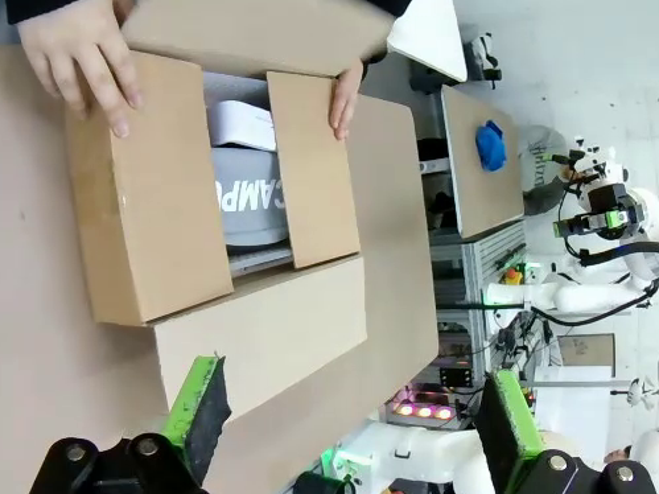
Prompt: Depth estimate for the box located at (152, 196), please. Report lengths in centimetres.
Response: 39.7 centimetres

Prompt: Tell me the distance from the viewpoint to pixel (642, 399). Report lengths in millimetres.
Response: 2419 millimetres

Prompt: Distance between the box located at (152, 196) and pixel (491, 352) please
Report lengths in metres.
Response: 1.773 metres

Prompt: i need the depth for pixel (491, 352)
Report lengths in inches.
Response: 74.3 inches

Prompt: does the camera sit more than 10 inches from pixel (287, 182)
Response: Yes

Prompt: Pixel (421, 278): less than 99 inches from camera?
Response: Yes

